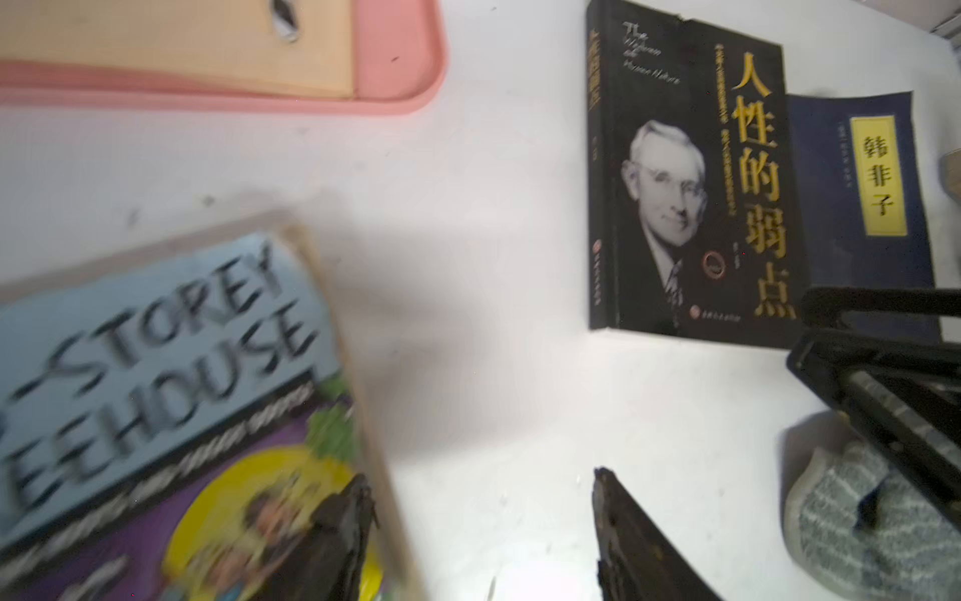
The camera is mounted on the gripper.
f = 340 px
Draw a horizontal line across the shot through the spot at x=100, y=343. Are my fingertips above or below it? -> In the shot, the fingertips are below the spot at x=100, y=343.
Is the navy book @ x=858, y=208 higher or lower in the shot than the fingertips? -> In the shot, the navy book @ x=858, y=208 appears higher than the fingertips.
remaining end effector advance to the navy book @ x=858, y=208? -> Close to 20.3 cm.
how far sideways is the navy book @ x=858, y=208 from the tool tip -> 29.9 cm right, more or less.
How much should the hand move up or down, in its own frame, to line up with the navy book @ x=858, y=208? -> 2.7 cm up in the tool frame.
